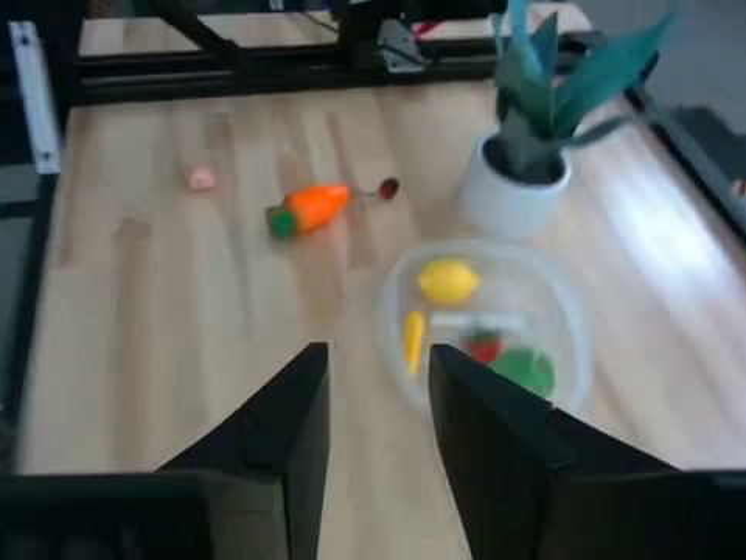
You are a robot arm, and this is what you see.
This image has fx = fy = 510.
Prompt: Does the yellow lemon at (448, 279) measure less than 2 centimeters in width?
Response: No.

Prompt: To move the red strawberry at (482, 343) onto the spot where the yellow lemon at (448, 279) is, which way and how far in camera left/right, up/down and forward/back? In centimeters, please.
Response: 3.3 to the left, 5.7 up, 1.0 back

